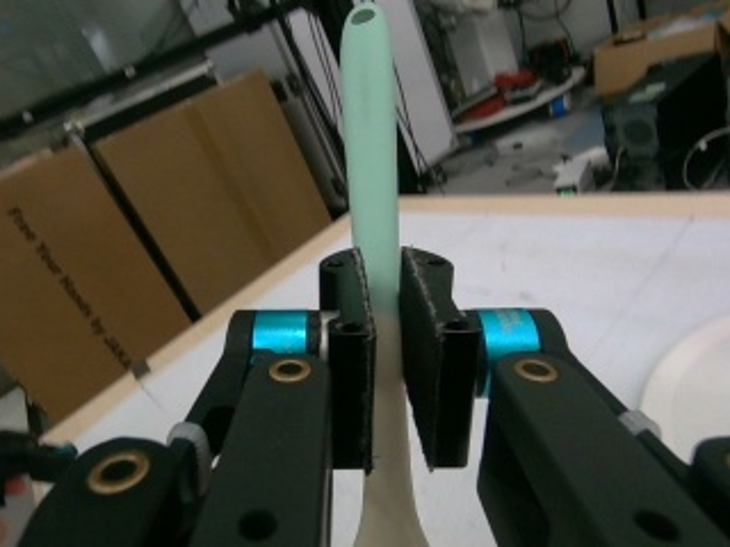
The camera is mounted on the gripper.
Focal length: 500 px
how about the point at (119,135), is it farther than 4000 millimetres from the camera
No
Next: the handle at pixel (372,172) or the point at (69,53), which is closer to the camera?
Looks like the handle at pixel (372,172).
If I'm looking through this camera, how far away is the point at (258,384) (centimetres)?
It's 6.2 centimetres away.
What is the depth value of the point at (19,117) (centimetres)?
About 100.6 centimetres.
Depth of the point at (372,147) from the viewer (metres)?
0.114 metres from the camera.
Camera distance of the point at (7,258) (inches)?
About 62.7 inches from the camera.
